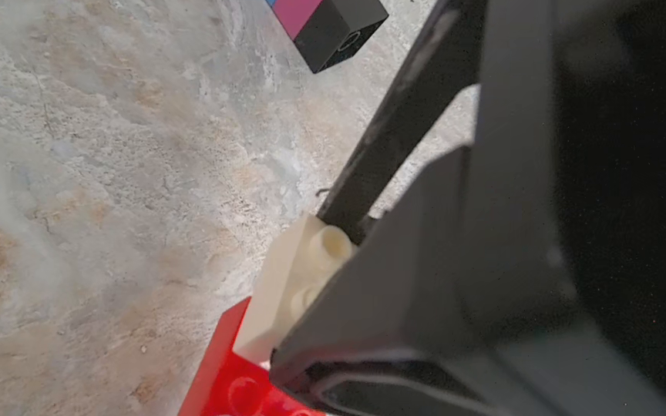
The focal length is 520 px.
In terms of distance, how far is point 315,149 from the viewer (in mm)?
222

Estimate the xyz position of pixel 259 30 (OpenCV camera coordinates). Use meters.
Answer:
(-0.034, -0.073, 0.227)

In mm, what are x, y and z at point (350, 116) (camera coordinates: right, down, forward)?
(6, -39, 239)

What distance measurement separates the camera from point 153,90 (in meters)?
0.188

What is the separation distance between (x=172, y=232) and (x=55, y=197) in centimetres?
3.8

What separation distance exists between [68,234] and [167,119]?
54 millimetres

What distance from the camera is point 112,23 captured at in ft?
0.615

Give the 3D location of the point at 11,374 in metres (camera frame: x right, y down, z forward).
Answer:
(-0.089, 0.043, 0.135)

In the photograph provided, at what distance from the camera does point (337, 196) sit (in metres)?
0.116

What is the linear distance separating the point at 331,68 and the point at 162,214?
109mm

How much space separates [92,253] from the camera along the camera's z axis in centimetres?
15.7

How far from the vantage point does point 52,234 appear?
152mm

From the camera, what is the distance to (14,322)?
0.457 ft

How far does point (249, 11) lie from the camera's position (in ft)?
0.747

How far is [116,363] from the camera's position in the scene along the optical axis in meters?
0.150

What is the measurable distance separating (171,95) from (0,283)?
0.086 m
